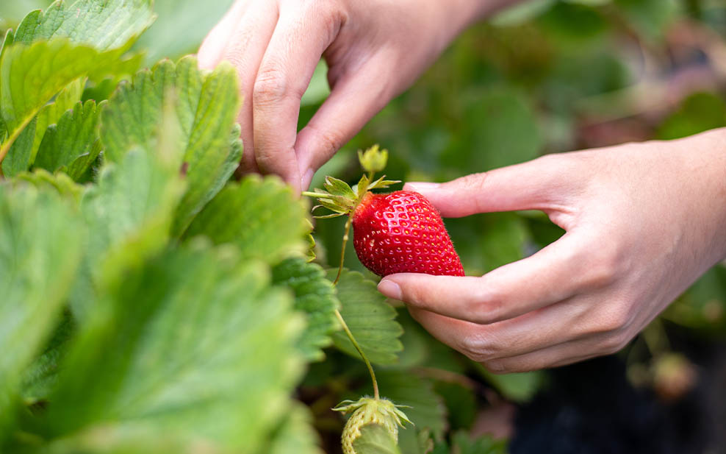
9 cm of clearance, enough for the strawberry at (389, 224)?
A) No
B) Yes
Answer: B)
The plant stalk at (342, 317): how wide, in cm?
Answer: 0.2 cm
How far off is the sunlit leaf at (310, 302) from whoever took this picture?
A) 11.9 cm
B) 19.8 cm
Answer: B)
